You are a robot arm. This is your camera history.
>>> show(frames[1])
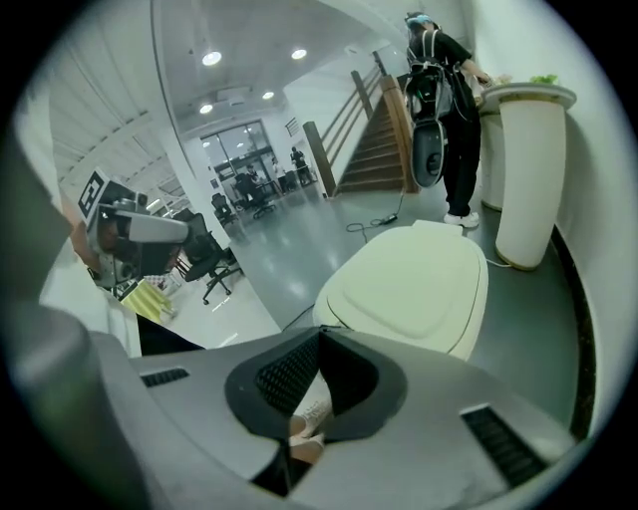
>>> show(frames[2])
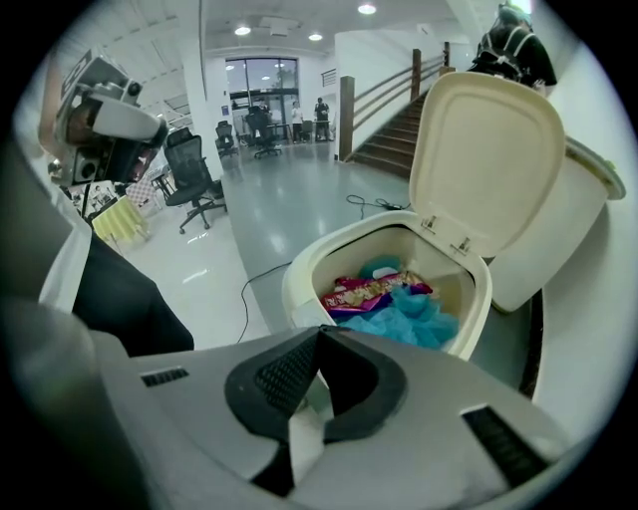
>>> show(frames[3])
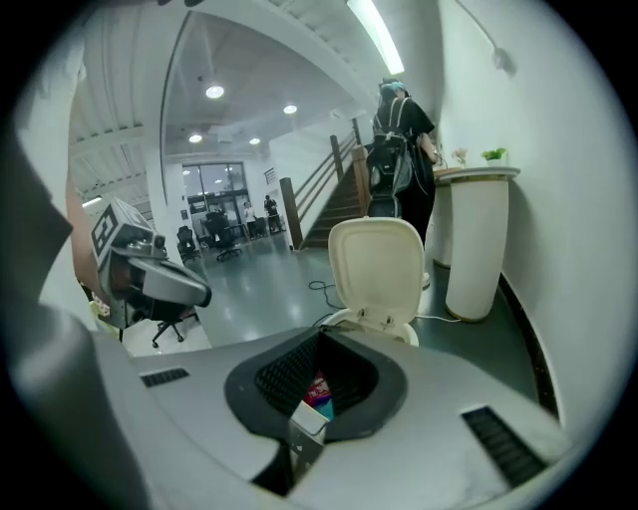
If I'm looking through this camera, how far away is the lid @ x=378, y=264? 29.3 cm.
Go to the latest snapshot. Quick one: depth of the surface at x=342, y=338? 8.8 cm.
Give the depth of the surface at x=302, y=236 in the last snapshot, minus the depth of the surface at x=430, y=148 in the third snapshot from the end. 210.3 cm.
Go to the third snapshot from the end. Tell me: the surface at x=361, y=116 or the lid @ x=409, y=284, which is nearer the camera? The lid @ x=409, y=284.
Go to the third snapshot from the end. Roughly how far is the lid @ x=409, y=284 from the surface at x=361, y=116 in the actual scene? 409.7 cm.
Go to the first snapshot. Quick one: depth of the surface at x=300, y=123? 201.7 cm.
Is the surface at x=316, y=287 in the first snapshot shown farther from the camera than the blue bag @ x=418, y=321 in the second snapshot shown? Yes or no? Yes.
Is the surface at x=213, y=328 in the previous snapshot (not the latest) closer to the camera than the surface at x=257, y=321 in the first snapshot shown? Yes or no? Yes.
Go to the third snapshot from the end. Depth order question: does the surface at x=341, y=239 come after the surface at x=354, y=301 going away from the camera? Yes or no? Yes.
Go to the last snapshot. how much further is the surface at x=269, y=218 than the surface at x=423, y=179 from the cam 507.3 cm.
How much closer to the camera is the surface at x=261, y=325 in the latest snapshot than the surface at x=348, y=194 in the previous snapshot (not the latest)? 34.0 cm.
